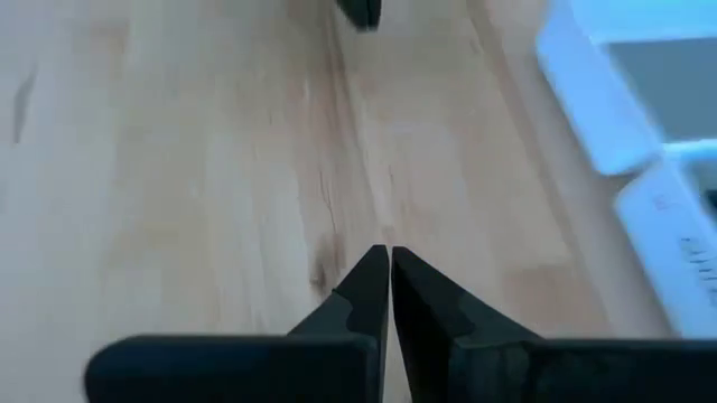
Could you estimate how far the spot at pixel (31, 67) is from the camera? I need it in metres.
0.190
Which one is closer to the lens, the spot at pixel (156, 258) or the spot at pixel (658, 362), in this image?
spot at pixel (658, 362)
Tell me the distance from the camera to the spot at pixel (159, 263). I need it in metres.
0.158
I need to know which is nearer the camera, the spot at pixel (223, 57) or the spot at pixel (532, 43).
spot at pixel (223, 57)
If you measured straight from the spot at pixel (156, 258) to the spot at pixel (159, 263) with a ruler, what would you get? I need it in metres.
0.003
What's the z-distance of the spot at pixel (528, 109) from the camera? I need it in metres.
0.217
